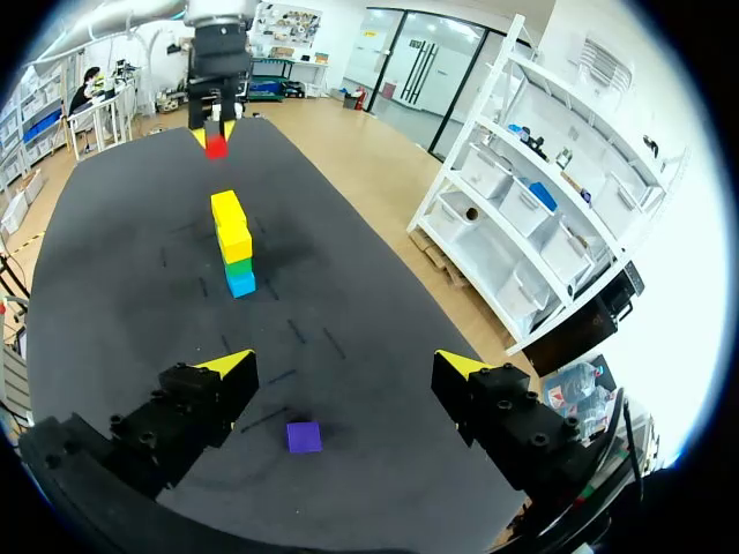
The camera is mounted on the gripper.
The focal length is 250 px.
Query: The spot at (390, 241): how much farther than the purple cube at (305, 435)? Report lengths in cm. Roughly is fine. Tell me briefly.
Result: The spot at (390, 241) is farther by 141 cm.
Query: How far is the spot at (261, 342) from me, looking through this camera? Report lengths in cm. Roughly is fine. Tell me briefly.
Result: The depth is 26 cm.
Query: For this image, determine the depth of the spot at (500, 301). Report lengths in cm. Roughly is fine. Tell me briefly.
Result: I'd say 130 cm.
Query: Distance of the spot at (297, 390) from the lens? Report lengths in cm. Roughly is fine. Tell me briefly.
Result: Somewhere near 24 cm.
